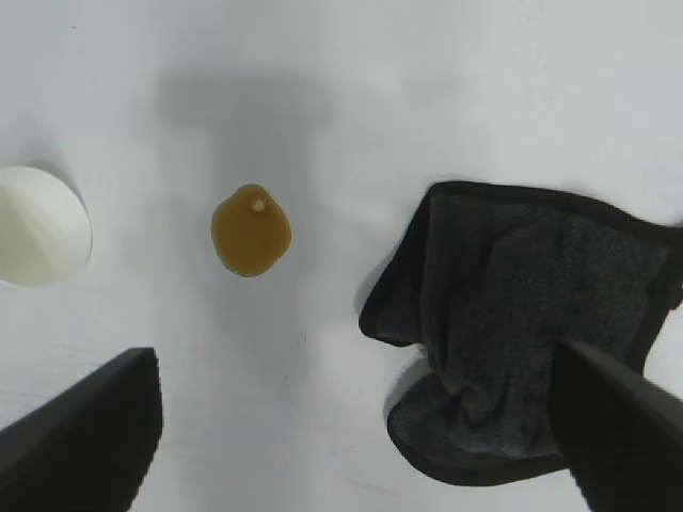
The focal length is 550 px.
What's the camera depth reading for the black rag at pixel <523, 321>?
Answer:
around 0.215 m
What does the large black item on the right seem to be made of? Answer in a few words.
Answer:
Fabric, like towel cloth
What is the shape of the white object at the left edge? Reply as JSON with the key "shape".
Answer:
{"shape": "round"}
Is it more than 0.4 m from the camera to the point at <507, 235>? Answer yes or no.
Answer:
no
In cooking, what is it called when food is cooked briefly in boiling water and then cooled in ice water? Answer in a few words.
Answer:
Blanching
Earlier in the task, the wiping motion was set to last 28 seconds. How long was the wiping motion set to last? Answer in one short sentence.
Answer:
The wiping motion was set to last 28 seconds.
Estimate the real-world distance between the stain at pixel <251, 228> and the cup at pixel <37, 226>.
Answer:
around 0.138 m
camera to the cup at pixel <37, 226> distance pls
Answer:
around 0.320 m
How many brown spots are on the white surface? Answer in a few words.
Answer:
Just one brown spot
